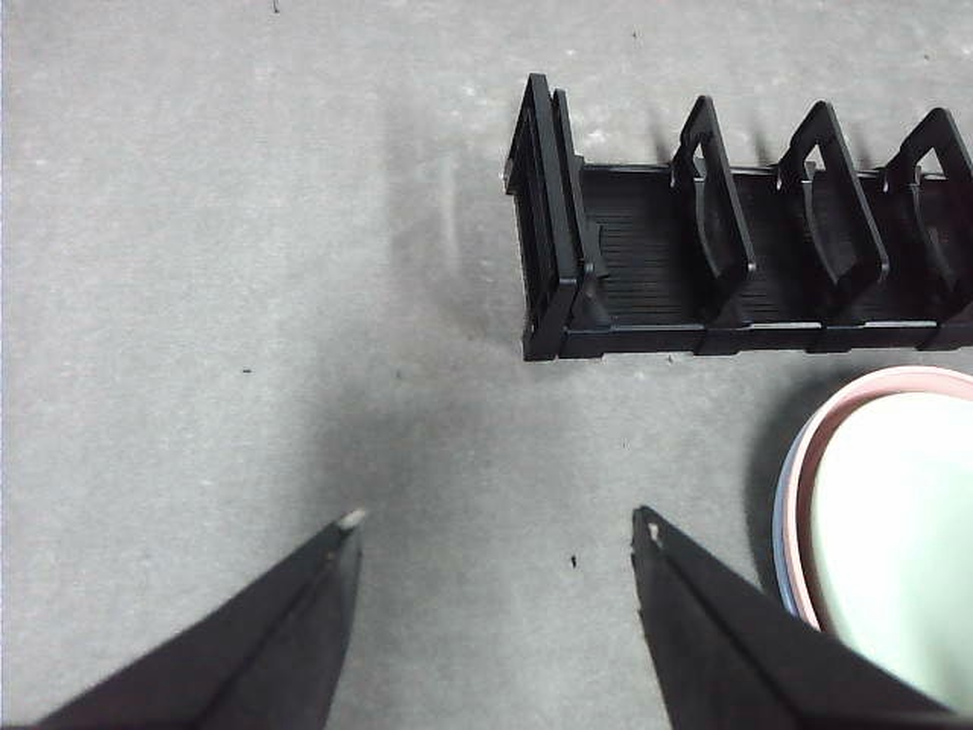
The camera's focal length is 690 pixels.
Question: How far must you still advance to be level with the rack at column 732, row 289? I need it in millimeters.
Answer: 220 mm

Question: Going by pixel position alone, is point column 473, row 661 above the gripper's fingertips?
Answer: no

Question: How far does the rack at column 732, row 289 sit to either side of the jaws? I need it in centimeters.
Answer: 11.2 cm to the right

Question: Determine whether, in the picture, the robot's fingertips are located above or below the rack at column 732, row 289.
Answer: below

